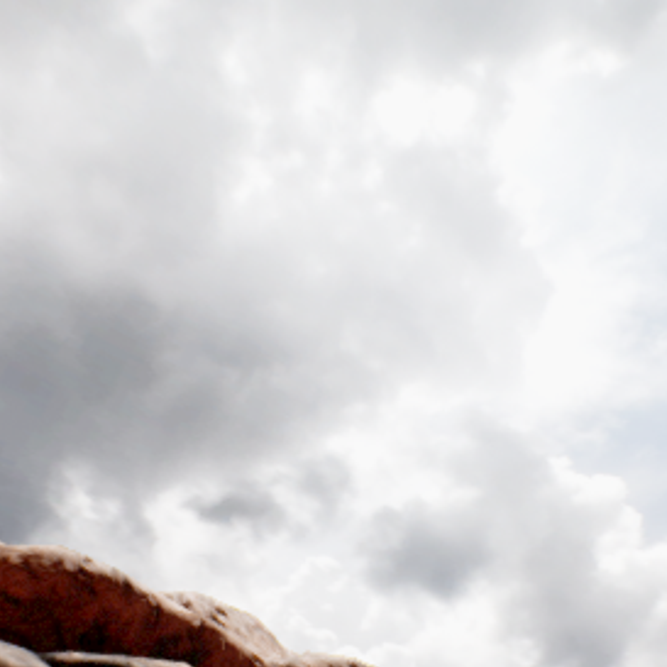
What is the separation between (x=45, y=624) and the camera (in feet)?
84.5

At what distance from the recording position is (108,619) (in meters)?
26.3

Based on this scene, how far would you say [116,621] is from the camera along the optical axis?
1042 inches

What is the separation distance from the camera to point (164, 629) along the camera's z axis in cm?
2766

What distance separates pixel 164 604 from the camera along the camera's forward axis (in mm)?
28808

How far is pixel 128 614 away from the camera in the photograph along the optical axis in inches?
1061

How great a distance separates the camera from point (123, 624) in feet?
87.4

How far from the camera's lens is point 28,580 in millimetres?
26454
